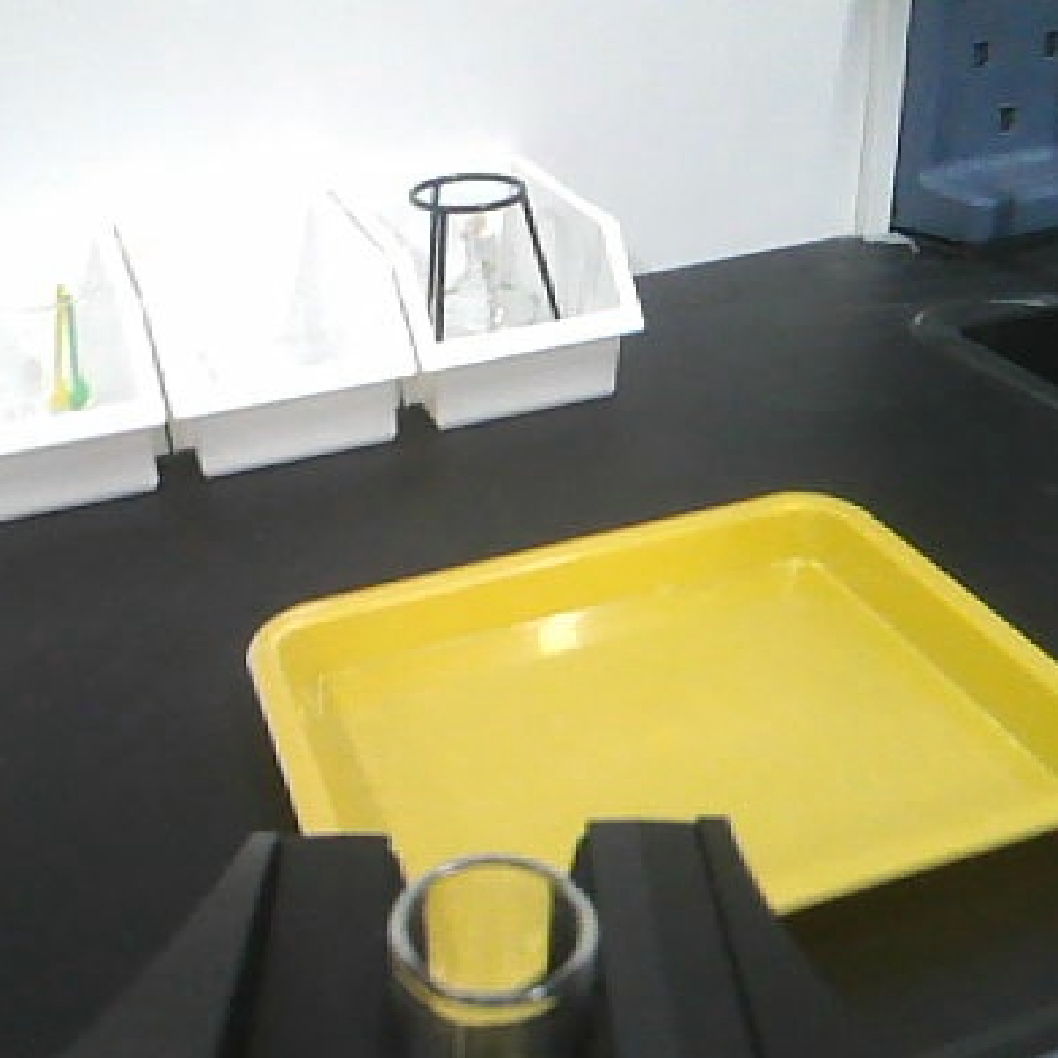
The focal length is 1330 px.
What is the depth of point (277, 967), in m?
0.100
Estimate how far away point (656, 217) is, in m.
1.108
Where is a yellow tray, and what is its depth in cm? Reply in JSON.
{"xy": [767, 664], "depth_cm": 65.0}
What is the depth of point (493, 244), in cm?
93.4
